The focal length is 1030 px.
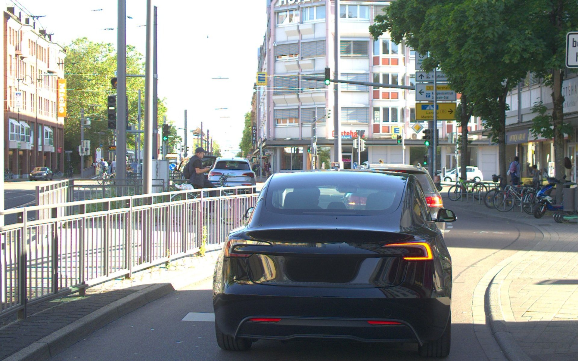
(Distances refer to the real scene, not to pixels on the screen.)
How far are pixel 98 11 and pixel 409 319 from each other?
955 inches

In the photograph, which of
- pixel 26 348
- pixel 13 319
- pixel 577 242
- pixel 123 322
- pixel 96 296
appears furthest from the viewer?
pixel 577 242

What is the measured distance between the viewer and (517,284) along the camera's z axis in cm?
1291

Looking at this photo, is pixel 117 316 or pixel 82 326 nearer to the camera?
pixel 82 326

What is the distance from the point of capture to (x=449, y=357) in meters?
7.87

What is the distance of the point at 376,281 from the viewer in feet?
23.6

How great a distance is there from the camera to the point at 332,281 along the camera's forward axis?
285 inches

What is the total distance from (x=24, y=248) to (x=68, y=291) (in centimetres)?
102

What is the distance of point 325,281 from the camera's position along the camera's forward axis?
7232 mm

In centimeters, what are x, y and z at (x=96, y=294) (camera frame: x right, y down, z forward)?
(-198, 122, 1071)

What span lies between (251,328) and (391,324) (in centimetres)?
99

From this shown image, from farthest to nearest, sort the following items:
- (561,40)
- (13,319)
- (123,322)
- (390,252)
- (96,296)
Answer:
(561,40) > (96,296) > (123,322) > (13,319) > (390,252)

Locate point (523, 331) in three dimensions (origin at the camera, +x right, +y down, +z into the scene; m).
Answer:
(2.13, 1.39, 9.33)

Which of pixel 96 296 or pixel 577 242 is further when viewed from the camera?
pixel 577 242

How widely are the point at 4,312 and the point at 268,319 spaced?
234 cm

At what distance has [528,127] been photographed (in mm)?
44935

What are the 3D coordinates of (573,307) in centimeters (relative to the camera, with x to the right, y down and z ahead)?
(298, 136, 1072)

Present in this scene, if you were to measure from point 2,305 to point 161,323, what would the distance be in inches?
72.8

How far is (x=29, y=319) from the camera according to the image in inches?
350

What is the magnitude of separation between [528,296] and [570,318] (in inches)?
61.0

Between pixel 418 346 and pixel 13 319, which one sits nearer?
pixel 418 346

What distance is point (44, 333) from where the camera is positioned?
27.3 ft

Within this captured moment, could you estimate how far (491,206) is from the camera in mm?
36446
